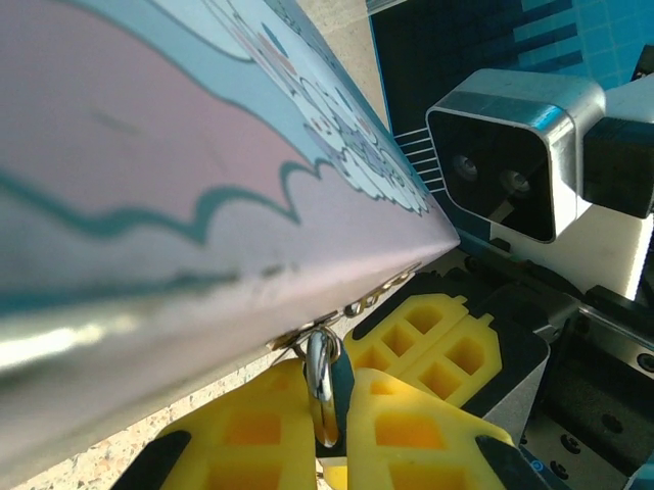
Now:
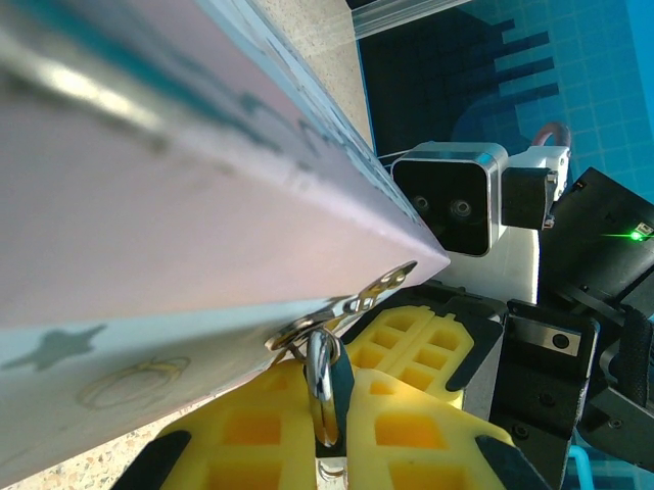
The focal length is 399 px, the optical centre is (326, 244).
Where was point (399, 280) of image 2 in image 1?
moved
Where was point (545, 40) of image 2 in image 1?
[567, 5]
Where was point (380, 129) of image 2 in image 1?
[396, 107]
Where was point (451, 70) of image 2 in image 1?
[467, 43]
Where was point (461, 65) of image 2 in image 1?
[478, 37]
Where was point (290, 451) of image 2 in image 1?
on the gripper
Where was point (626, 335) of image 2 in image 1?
out of view
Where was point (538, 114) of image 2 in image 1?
hidden
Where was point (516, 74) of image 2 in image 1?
[537, 43]
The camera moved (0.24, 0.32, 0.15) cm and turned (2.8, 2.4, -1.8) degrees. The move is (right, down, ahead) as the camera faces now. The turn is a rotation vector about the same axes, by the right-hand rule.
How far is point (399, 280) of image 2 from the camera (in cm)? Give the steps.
Same point in image 1: it moved, so can't triangulate
Depth ≈ 10.9 cm
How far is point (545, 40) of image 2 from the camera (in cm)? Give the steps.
Same point in image 1: (567, 5)
Lens distortion: small
Corrected for the turn = (567, 5) rotated by (-2.8, -2.4, 1.8) degrees = (545, 43)
Parallax in y = 43 - 40 = 3 px, too small to triangulate
Depth ≈ 63.6 cm
